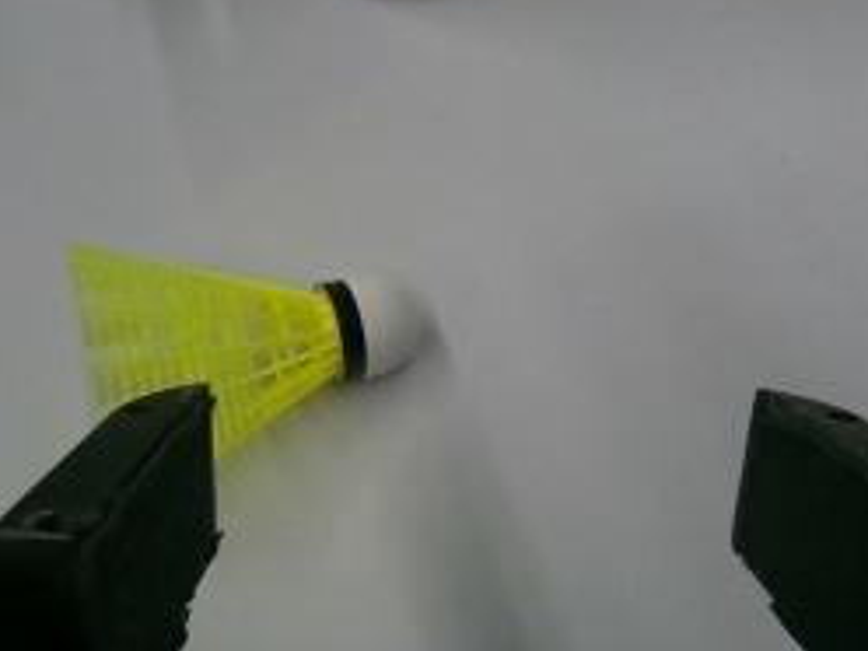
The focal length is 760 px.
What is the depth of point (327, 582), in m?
0.182
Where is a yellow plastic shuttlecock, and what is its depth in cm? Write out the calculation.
Pixel: (264, 341)
Endpoints: (228, 450), (246, 280)
Size in the image = √((246 − 228)² + (450 − 280)²) = 171 px
True size ≈ 4.2 cm
Distance from the camera = focal length × true size ÷ size in the image = 760 × 4.2 ÷ 171 = 18.7 cm
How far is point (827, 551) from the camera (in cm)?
8.1
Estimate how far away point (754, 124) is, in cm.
23.3
